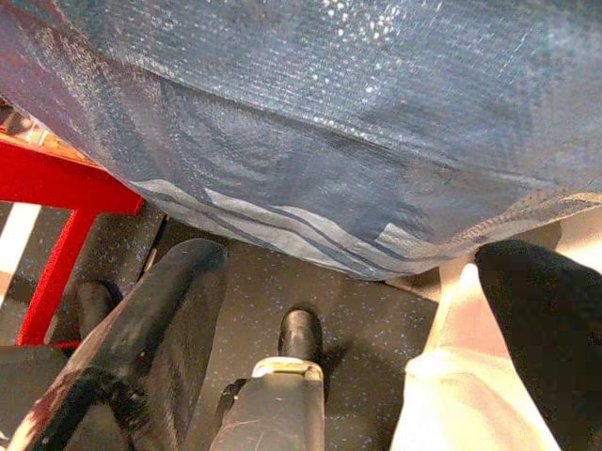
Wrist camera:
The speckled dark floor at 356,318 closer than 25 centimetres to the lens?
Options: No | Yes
No
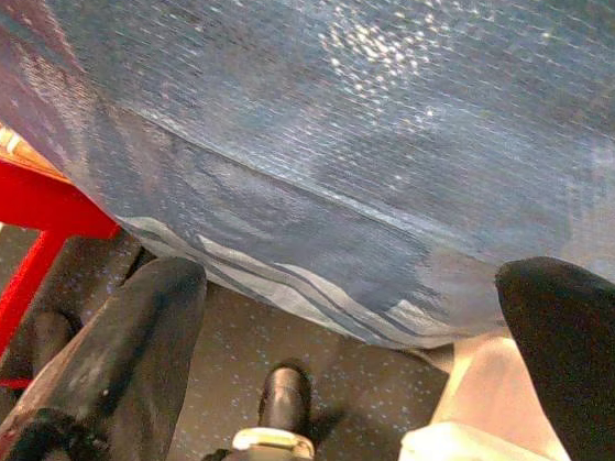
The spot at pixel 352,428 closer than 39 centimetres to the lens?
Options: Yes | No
No
